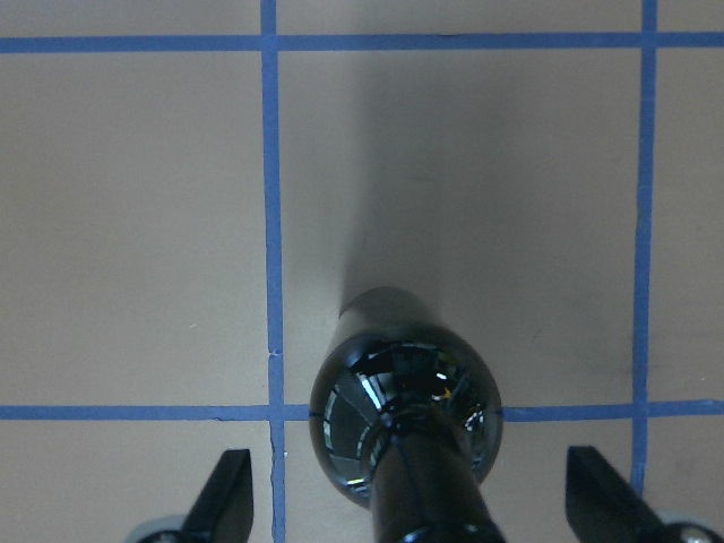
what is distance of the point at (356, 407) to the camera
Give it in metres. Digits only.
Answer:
0.18
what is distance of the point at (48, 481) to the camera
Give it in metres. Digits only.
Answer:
0.35
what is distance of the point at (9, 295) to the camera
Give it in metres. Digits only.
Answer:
0.34
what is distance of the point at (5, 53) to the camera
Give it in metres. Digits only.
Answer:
0.33
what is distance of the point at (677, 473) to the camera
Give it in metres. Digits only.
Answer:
0.35
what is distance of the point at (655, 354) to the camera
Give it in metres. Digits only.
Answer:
0.35
